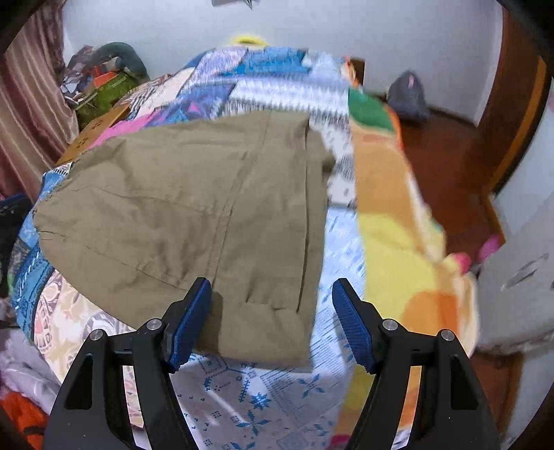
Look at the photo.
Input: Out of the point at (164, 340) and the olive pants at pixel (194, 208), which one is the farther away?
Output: the olive pants at pixel (194, 208)
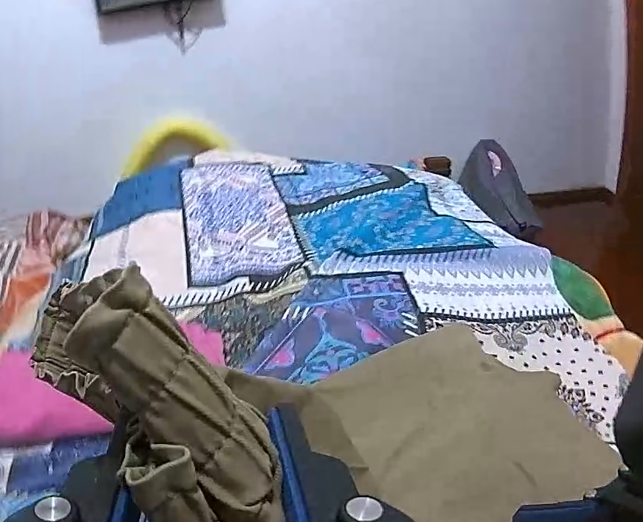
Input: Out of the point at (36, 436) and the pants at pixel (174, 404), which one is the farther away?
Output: the point at (36, 436)
